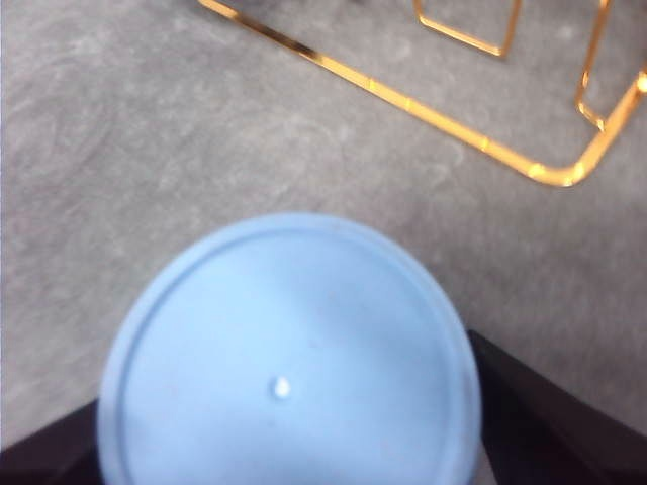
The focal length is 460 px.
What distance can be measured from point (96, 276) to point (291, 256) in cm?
16.3

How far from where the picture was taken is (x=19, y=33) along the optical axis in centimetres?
28.4

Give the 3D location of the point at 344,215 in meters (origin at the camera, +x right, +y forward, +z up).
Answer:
(0.005, 0.194, 0.011)

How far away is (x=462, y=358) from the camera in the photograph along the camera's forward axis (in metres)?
0.074

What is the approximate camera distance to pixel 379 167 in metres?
0.199

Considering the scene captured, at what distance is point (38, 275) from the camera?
216 millimetres

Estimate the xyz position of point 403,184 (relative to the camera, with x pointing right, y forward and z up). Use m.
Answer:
(0.030, 0.194, 0.024)

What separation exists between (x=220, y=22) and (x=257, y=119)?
7.1 cm

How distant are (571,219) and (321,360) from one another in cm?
13.8

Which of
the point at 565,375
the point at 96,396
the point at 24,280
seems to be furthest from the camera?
the point at 24,280

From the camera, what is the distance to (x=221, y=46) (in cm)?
24.4

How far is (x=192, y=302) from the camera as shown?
0.259 feet

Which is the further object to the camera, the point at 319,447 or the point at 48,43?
the point at 48,43

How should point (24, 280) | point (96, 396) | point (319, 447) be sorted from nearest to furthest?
point (319, 447) < point (96, 396) < point (24, 280)

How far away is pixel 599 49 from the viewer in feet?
0.649

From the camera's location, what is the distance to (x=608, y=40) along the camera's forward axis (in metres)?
0.198

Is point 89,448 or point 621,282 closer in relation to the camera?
point 89,448

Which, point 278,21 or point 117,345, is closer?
point 117,345

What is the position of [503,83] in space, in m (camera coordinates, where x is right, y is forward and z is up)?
(0.075, 0.201, 0.069)

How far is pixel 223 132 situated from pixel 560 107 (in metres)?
0.151

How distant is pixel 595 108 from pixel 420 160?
73mm

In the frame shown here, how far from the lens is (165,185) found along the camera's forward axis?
0.720 ft

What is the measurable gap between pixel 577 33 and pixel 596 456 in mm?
195
